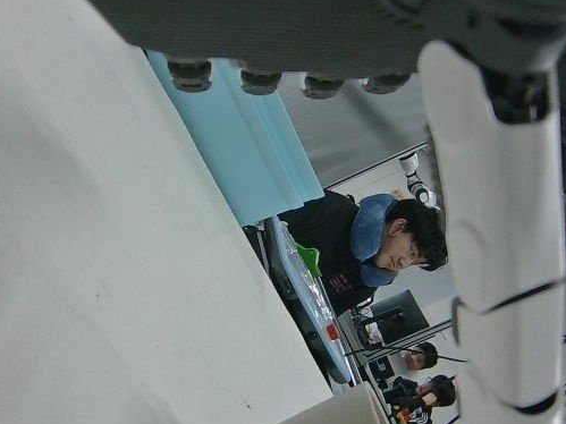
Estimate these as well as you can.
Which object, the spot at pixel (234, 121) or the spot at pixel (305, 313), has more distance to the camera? the spot at pixel (305, 313)
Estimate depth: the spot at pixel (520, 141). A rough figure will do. around 3 inches
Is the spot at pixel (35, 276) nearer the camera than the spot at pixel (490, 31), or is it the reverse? the spot at pixel (490, 31)
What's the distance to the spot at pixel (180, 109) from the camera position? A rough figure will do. around 25 inches
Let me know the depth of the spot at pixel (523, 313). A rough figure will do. around 3 inches
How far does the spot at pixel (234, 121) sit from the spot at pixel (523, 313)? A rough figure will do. around 23 inches
